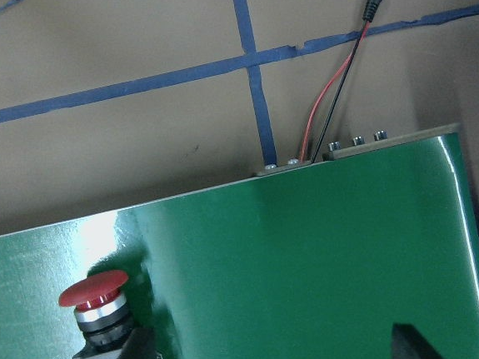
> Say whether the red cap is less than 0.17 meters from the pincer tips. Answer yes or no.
yes
